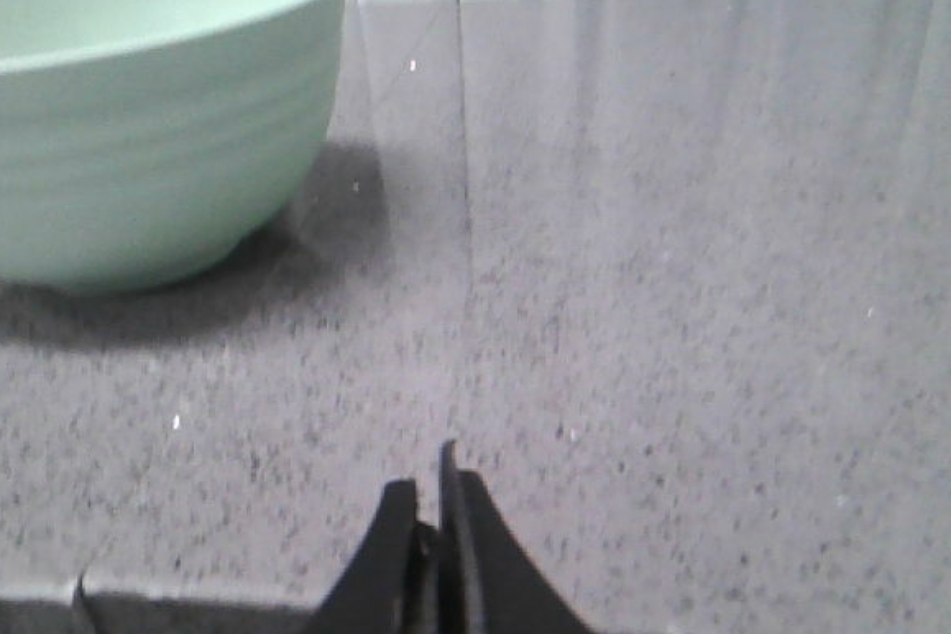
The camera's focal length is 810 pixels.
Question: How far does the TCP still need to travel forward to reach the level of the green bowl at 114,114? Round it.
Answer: 0.13 m.

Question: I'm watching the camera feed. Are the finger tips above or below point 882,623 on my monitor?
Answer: Above.

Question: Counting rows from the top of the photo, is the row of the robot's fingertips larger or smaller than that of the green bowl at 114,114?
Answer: Larger.

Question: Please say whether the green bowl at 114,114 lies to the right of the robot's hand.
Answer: No.

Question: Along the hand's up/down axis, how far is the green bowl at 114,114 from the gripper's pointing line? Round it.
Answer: Up 0.04 m.

